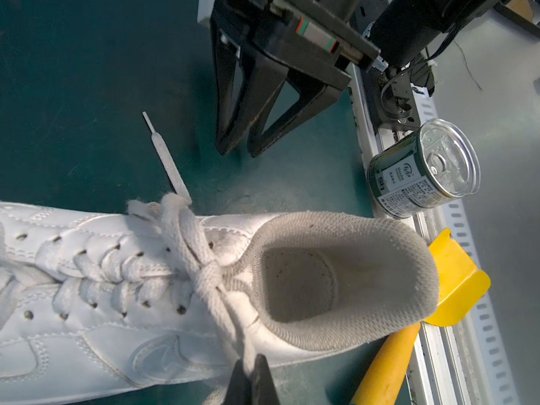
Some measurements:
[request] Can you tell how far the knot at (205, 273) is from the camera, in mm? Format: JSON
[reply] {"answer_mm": 94}
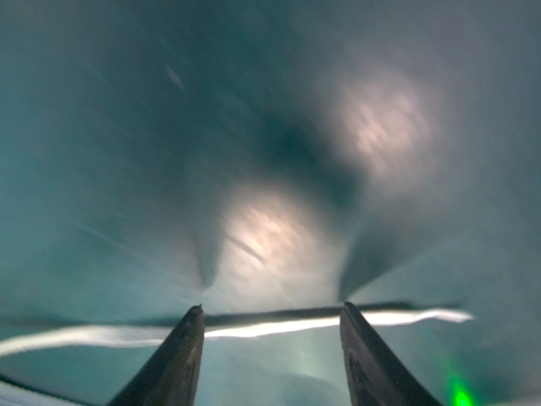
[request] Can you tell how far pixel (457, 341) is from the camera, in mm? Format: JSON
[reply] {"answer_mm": 113}
